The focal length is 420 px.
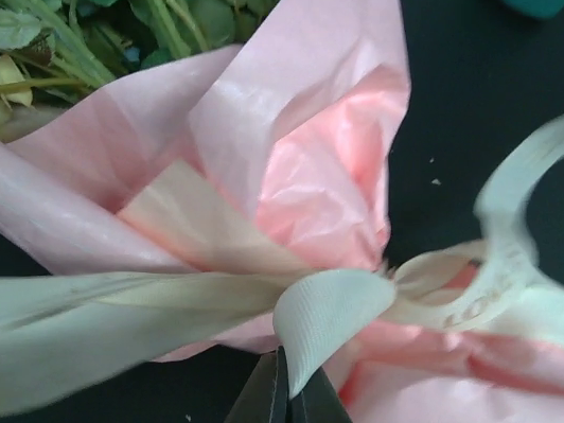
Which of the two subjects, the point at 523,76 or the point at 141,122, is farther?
the point at 523,76

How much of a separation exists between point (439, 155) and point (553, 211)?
0.326 ft

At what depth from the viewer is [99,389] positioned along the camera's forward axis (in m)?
0.162

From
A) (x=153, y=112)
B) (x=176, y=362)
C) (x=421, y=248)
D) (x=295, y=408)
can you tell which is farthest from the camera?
(x=421, y=248)

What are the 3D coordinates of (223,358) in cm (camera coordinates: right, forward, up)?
(-2.6, 18.2, -6.6)

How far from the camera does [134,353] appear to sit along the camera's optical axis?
12.0 cm

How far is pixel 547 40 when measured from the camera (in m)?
0.439

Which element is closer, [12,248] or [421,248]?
[12,248]

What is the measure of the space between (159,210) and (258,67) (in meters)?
0.052

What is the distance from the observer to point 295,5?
0.438ft

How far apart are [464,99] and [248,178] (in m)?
0.277

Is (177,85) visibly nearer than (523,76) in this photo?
Yes

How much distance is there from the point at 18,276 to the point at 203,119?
11.6cm

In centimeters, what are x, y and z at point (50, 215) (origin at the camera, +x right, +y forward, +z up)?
(-6.5, 11.6, -0.1)

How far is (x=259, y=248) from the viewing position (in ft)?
0.427

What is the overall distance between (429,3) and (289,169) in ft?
1.126

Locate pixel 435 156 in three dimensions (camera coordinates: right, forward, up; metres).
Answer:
(0.108, 0.292, 0.039)

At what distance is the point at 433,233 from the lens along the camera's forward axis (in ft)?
0.839

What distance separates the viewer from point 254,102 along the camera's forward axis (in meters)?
0.123

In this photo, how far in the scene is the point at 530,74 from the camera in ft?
1.288

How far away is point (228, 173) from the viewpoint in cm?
12.6

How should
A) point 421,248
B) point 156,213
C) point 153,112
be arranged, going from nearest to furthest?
point 156,213, point 153,112, point 421,248

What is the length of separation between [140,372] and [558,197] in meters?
0.316
